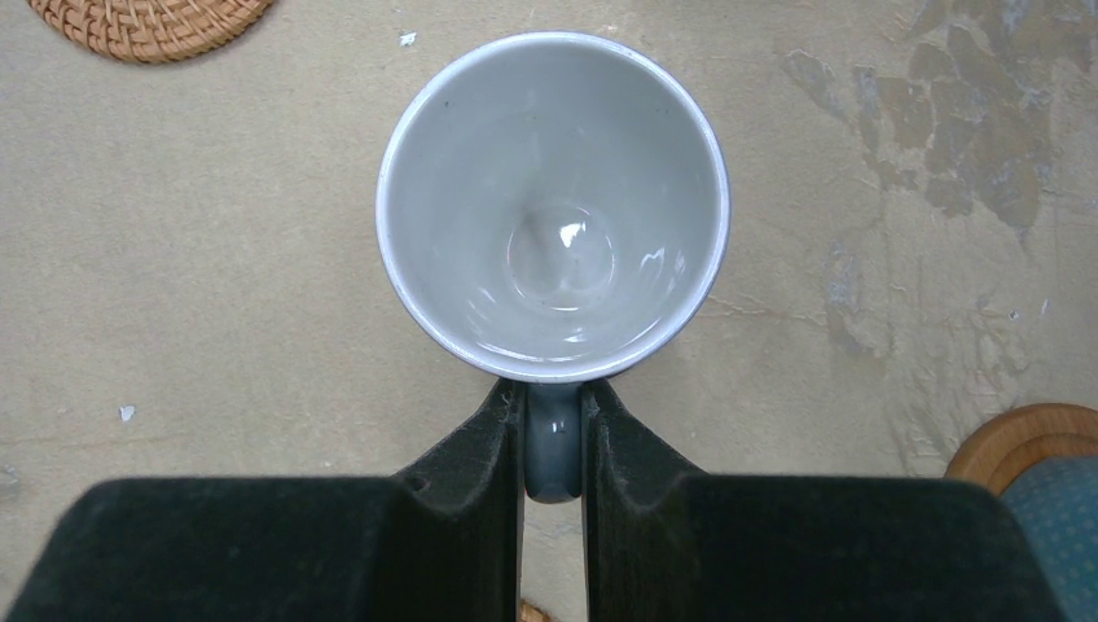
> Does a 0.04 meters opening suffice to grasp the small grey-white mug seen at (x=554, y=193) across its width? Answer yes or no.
no
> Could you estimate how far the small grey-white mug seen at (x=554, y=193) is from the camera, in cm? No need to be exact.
15 centimeters
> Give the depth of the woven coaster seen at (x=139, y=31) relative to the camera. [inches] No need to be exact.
8 inches
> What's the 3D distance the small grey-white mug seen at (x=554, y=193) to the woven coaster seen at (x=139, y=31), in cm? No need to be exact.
16 centimeters
